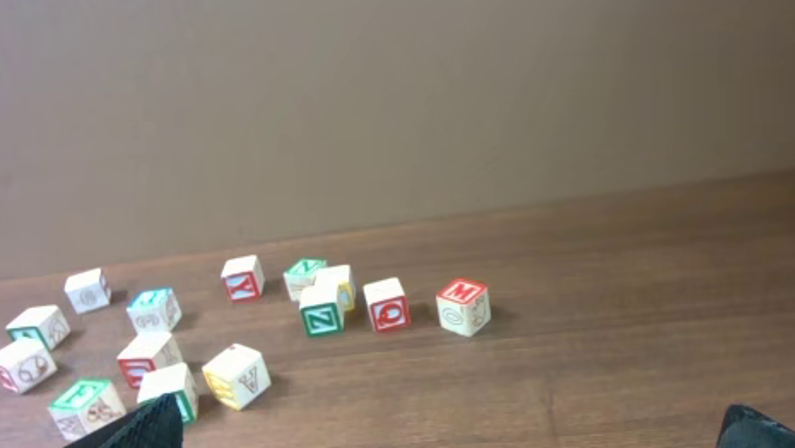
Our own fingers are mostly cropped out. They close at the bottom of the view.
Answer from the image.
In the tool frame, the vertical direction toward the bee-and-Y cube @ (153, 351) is down.
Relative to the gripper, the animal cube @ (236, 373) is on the left.
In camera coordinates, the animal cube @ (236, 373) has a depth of 38.1 centimetres.
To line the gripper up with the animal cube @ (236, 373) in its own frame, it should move 14.8 centimetres to the left and 17.9 centimetres down.
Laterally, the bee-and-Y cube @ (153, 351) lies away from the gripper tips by 22.6 centimetres to the left.
